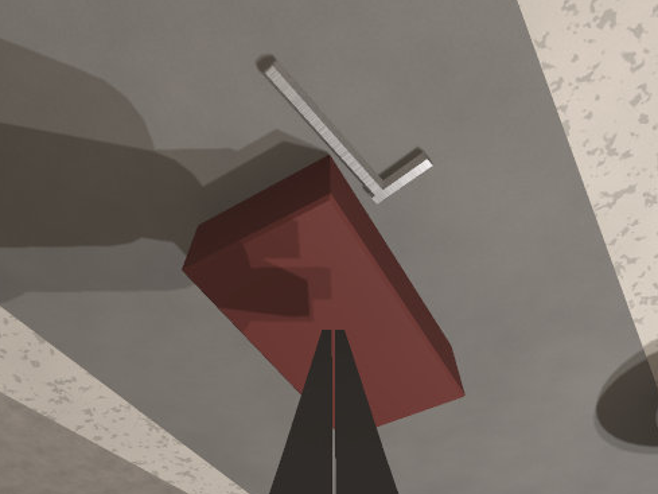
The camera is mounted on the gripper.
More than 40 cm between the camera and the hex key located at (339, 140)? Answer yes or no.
No
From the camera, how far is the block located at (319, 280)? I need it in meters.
The estimated depth of the block located at (319, 280) from the camera is 0.155 m.
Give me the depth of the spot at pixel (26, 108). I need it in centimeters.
The z-distance from the camera to the spot at pixel (26, 108) is 15.1 cm.
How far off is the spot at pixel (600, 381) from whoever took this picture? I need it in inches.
In camera coordinates, the spot at pixel (600, 381) has a depth of 8.9 in.
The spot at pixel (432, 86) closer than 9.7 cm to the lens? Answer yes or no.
No
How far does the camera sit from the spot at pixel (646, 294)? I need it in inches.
From where the picture was taken, the spot at pixel (646, 294) is about 7.8 in away.
